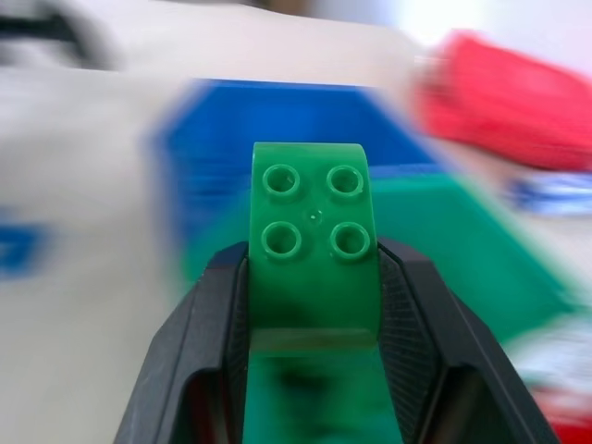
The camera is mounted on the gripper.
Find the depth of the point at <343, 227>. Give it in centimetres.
8.8 centimetres

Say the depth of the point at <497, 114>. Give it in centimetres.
40.5 centimetres

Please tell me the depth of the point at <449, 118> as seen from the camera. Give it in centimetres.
42.1 centimetres

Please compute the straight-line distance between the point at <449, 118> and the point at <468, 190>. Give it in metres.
0.244 metres

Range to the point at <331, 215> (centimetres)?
9.1 centimetres

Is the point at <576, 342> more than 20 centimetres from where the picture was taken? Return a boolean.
False

